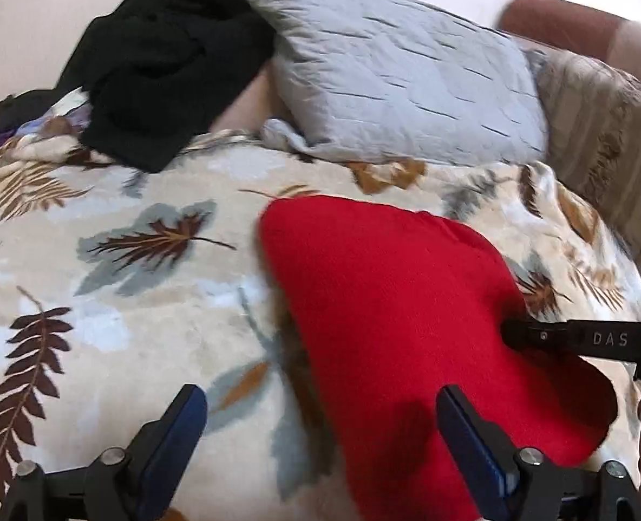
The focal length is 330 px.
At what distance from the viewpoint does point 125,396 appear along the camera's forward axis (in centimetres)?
16.6

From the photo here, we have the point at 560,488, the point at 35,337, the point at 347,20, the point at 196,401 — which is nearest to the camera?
the point at 560,488

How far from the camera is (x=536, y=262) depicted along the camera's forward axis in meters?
0.350

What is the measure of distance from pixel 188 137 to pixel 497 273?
0.438 m

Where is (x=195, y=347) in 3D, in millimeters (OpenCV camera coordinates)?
(-84, 57, 204)

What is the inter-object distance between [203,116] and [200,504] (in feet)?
1.645

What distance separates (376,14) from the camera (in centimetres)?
43.4

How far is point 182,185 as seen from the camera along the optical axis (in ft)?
1.192

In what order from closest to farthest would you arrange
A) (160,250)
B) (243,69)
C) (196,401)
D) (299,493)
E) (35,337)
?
(196,401), (299,493), (35,337), (160,250), (243,69)

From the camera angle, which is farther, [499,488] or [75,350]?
[75,350]

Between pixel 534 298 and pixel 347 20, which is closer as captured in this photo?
pixel 534 298

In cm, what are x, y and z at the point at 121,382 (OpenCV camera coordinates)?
(-12.7, 7.3, 17.2)

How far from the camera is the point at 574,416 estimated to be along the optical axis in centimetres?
13.0

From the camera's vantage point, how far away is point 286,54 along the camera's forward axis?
1.419 ft

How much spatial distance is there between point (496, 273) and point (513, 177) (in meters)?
0.351

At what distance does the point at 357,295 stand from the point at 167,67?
1.519 ft

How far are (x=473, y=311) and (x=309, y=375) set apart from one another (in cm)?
11.1

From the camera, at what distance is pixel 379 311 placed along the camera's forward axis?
16.6cm

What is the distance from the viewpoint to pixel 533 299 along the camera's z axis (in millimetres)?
300

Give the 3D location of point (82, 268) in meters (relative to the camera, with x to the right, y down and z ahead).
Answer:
(-0.211, 0.001, 0.239)

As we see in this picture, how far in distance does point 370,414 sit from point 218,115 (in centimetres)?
51.5

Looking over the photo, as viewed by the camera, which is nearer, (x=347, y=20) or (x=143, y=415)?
(x=143, y=415)

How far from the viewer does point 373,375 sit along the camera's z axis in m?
0.141
